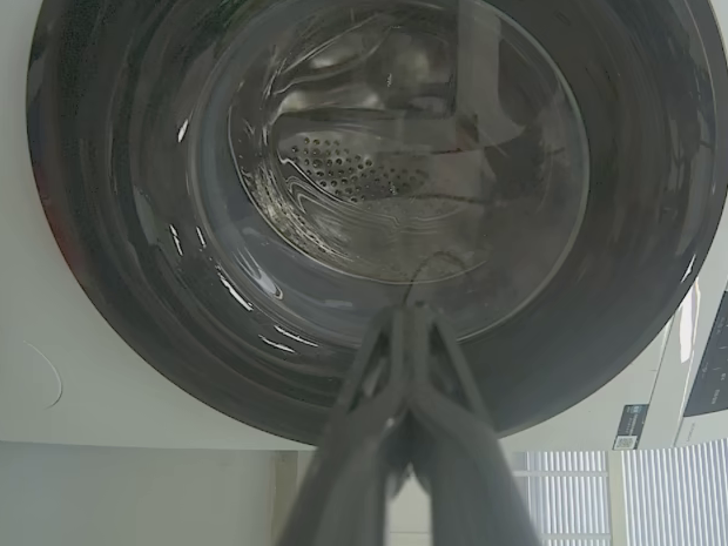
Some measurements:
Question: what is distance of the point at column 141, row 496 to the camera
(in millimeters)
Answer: 1031

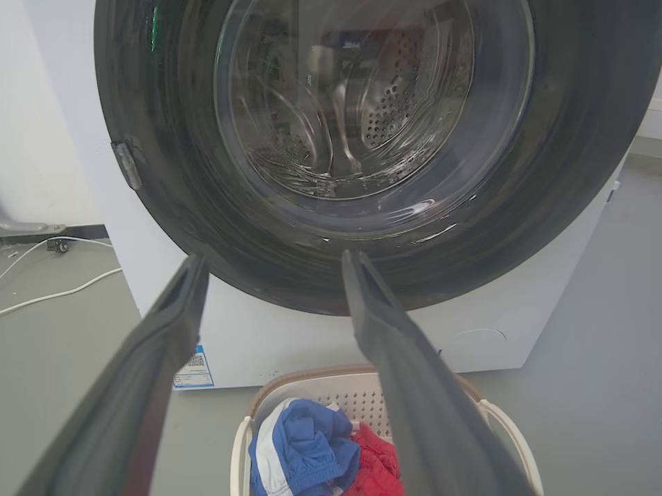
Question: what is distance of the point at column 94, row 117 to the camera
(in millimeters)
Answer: 299

